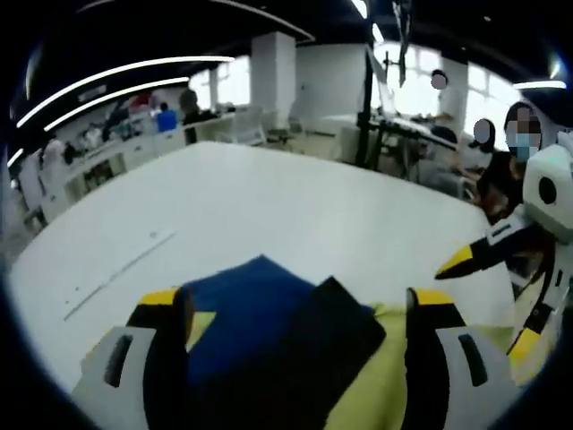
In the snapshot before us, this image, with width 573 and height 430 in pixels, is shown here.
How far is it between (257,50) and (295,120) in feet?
7.444

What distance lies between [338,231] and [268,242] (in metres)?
0.105

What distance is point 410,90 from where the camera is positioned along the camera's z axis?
2866mm

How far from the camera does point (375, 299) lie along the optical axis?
0.178 metres

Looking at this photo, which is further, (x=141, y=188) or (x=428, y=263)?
(x=141, y=188)

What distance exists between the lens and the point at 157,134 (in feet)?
5.123

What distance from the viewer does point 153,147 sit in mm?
1549

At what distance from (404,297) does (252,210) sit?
0.272 meters

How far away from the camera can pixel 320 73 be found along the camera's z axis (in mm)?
3707

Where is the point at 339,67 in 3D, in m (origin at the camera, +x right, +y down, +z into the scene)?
(1.067, -3.312, 3.422)

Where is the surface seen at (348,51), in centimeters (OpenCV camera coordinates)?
(126.7, -366.3, 311.6)

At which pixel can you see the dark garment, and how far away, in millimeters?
(304,359), 123 millimeters

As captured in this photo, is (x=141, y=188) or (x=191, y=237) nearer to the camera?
(x=191, y=237)

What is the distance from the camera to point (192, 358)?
0.114 meters

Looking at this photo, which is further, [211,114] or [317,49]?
[317,49]

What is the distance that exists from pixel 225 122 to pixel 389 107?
2.541 m

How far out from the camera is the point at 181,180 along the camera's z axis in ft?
1.479

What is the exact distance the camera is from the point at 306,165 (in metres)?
0.520
